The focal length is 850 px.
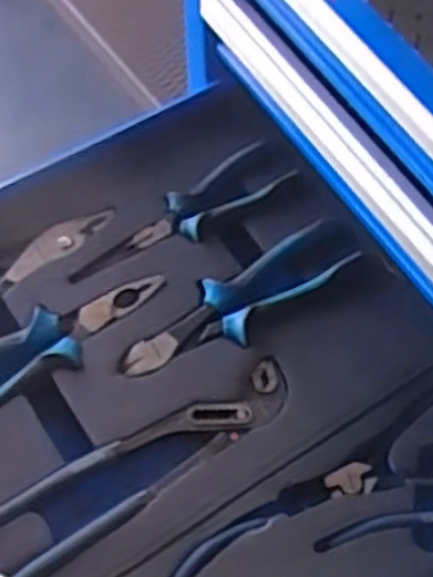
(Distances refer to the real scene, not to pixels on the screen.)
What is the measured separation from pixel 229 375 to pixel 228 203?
0.479 ft

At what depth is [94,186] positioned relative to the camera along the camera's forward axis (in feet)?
2.23

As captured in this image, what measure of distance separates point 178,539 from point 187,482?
0.126 ft

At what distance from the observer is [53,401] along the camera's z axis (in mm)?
600

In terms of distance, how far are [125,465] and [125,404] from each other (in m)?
0.04

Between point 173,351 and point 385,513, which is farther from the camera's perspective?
point 173,351

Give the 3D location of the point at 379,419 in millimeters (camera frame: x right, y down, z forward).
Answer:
(114, 92, 590)

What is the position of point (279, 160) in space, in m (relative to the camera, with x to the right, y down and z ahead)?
(0.051, -0.103, 0.684)

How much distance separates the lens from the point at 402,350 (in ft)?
2.01

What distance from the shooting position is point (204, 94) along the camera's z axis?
70.9 cm

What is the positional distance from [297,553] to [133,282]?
23.1cm

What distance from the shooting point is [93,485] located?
22.43 inches

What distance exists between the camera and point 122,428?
58.7 cm

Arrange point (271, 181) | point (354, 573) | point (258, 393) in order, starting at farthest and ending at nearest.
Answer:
point (271, 181)
point (258, 393)
point (354, 573)

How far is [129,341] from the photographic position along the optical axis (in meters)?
0.62

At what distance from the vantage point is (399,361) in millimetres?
609

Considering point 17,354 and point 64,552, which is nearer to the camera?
point 64,552

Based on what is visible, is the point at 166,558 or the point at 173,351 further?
the point at 173,351

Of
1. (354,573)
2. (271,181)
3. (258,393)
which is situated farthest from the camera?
(271,181)

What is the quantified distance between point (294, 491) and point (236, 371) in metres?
0.09

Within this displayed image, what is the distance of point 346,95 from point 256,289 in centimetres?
15.7

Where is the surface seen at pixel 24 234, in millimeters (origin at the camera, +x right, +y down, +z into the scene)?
(-146, -41, 667)

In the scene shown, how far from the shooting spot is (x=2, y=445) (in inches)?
22.96
